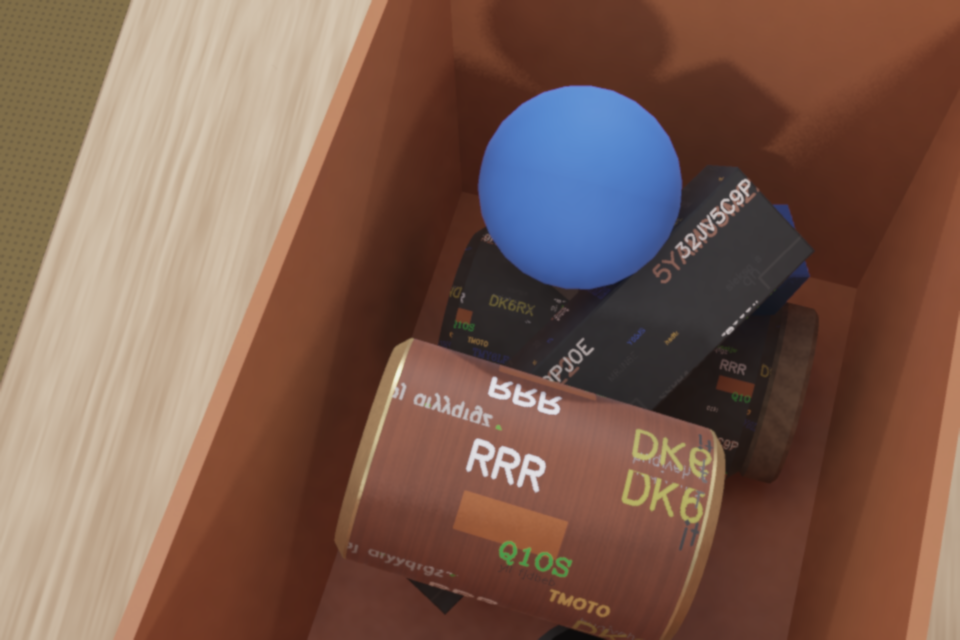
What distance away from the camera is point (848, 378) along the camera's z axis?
58.4 cm

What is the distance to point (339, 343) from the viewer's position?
1.618 feet

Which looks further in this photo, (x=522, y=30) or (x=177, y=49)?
(x=177, y=49)

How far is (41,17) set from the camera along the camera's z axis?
163.8cm

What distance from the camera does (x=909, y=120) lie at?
0.513m

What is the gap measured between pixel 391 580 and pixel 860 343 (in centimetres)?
22.0

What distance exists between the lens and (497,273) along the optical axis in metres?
0.550

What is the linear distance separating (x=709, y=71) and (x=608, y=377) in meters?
0.134

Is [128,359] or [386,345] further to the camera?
[128,359]

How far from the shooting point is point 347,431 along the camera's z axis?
544 millimetres

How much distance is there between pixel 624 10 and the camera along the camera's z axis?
50.4 cm

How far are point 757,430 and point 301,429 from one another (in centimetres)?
18.3

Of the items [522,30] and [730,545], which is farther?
[730,545]

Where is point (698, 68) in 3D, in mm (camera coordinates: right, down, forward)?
(83, -95, 522)

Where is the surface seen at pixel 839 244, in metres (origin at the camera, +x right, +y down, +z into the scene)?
(0.158, -0.033, 0.604)

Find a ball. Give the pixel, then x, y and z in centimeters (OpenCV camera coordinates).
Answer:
[580, 187], at (3.1, -4.1, 42.2)

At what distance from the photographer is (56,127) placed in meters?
1.571

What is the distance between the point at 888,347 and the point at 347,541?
0.212 metres
